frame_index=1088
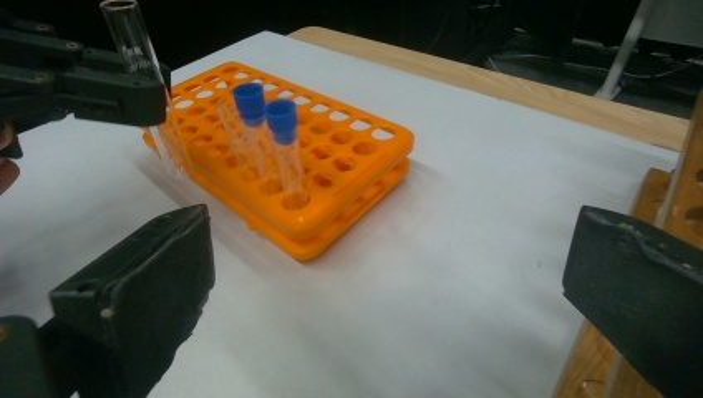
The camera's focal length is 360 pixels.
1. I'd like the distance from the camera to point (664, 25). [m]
1.251
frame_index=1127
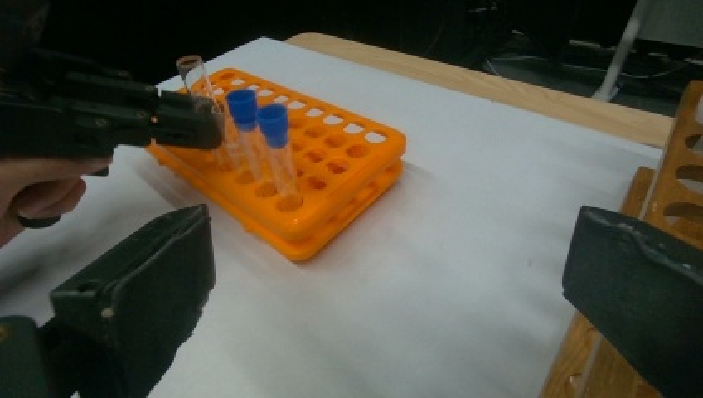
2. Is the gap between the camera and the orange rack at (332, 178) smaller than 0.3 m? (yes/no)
yes
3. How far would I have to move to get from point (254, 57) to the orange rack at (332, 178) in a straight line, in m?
0.376
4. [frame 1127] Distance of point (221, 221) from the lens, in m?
0.293
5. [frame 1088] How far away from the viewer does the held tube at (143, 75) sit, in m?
0.175
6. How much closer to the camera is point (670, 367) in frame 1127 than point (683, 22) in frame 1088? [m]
1.152
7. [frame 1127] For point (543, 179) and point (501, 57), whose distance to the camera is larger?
point (501, 57)
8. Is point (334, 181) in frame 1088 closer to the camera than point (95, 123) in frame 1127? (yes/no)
no
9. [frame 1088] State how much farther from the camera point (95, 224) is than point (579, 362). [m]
0.118
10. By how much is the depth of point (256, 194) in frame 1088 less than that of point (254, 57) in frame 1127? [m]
0.303
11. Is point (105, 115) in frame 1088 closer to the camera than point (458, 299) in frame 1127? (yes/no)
yes
